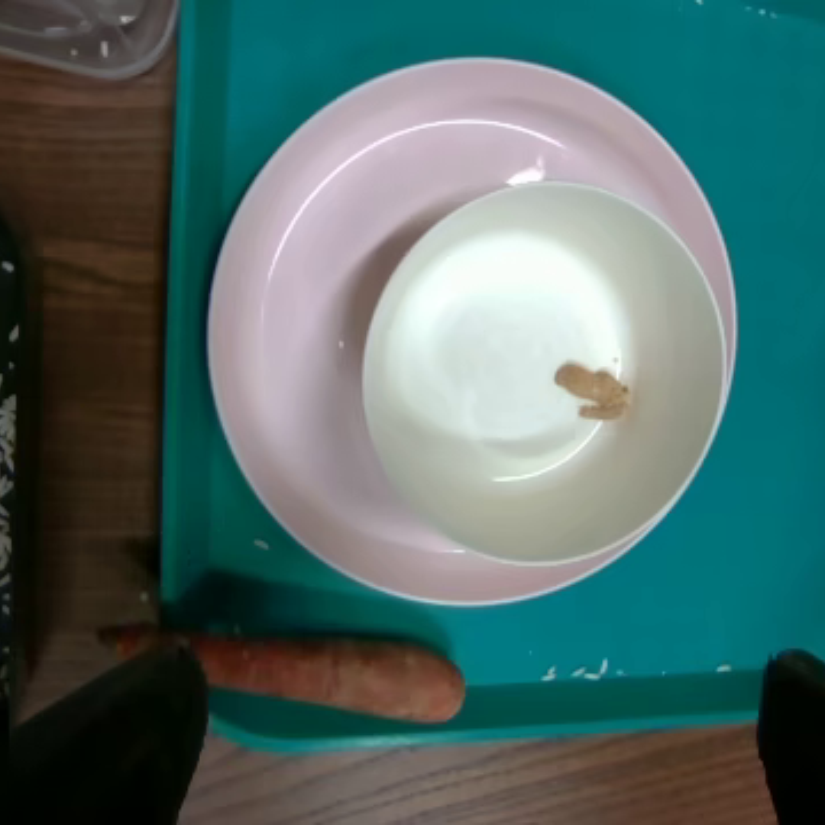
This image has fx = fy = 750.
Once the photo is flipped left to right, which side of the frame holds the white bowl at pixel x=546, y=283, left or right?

Left.

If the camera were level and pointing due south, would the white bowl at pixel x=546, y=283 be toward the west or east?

West.

